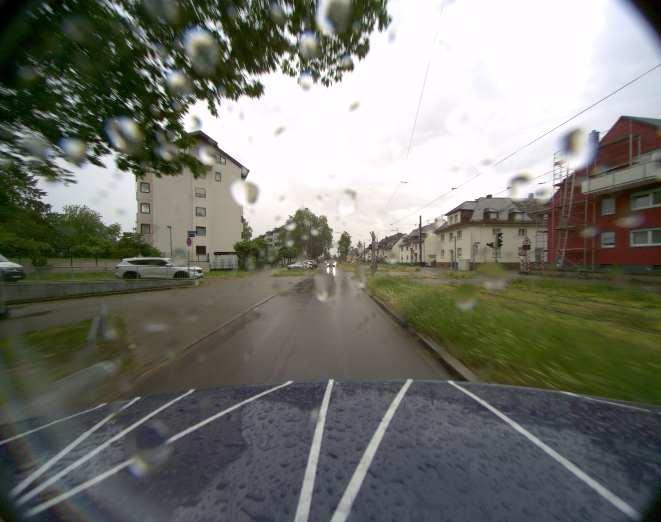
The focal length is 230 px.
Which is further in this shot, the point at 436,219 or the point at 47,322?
the point at 436,219

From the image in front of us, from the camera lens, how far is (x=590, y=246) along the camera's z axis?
19.9m

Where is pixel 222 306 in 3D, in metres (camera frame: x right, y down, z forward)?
(-4.07, 1.60, 8.67)

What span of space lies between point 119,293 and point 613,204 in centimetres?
3525

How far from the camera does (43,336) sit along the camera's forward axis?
17.0 ft

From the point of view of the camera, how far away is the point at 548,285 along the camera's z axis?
12.0 meters

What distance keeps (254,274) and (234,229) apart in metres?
13.6

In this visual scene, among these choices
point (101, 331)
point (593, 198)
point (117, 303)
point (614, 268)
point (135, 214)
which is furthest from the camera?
point (135, 214)

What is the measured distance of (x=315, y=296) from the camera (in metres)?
10.9

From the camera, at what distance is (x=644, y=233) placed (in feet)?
55.2

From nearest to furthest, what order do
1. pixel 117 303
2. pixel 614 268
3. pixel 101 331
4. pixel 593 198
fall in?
pixel 101 331
pixel 117 303
pixel 614 268
pixel 593 198

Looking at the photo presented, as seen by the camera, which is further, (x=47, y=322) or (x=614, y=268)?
(x=614, y=268)

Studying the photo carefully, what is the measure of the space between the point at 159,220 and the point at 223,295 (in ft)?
90.2

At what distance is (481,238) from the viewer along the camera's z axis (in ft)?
109

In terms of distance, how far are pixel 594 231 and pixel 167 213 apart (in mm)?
45868

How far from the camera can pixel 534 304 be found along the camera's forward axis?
28.6ft

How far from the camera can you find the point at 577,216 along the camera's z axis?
20.8m

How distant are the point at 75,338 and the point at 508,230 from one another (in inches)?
1680

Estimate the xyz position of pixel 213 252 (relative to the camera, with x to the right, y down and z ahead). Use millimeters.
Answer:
(-17285, -1579, 34024)

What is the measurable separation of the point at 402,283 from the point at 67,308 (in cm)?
1520

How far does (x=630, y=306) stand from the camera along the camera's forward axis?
26.9 ft

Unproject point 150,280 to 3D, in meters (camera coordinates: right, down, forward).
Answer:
(-11.53, 1.07, 14.75)
